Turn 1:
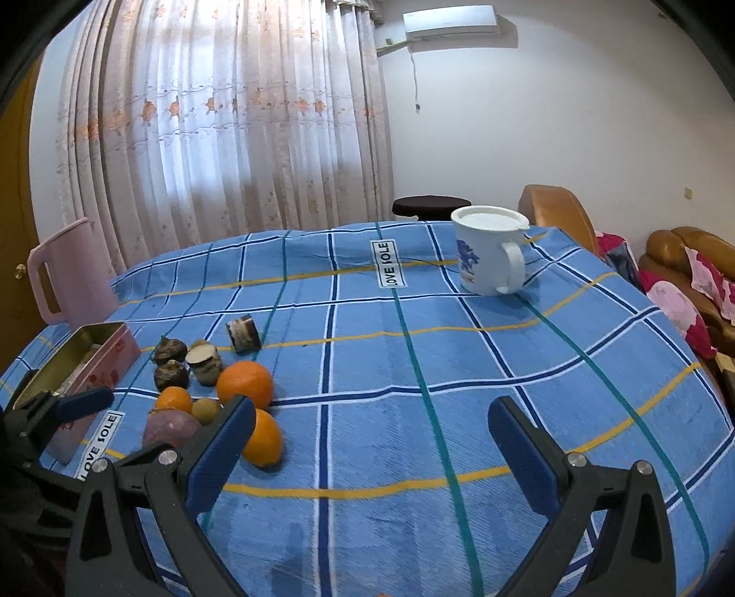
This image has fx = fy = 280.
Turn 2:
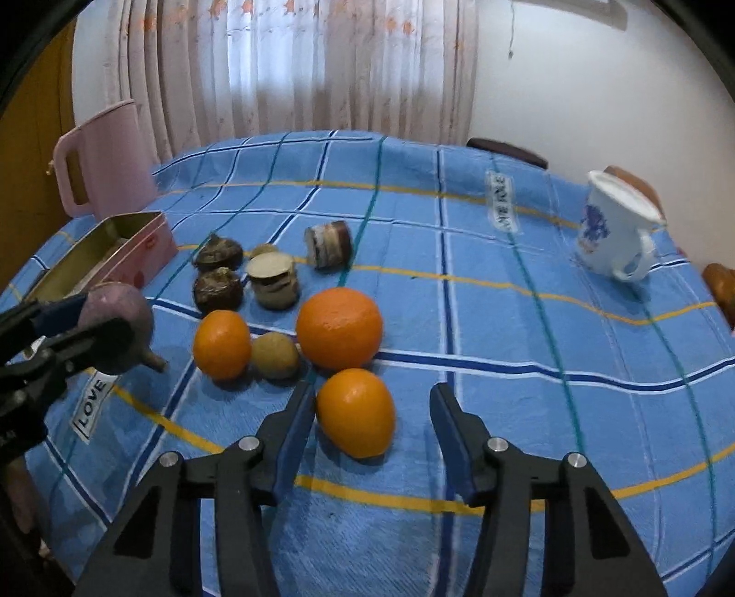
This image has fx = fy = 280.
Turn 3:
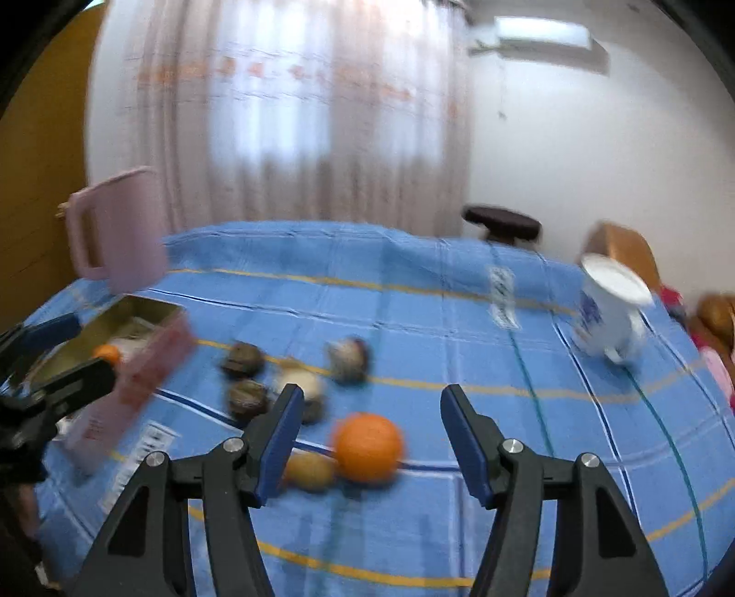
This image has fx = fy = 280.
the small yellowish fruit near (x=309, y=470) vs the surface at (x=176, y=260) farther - the surface at (x=176, y=260)
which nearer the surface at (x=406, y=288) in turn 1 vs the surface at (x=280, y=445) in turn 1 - the surface at (x=280, y=445) in turn 1
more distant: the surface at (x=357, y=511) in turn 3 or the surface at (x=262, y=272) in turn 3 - the surface at (x=262, y=272) in turn 3
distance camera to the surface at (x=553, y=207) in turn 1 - 100.6 cm
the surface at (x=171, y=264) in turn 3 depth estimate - 44.4 cm
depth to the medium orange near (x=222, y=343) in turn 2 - 12.8 cm
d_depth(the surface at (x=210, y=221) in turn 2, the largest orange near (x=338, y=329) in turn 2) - 14.4 cm
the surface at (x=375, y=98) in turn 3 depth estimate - 122.5 cm
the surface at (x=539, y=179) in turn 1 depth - 182.1 cm
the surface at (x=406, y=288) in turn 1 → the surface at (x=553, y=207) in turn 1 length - 110.6 cm
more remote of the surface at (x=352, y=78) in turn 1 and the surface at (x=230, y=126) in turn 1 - the surface at (x=352, y=78) in turn 1
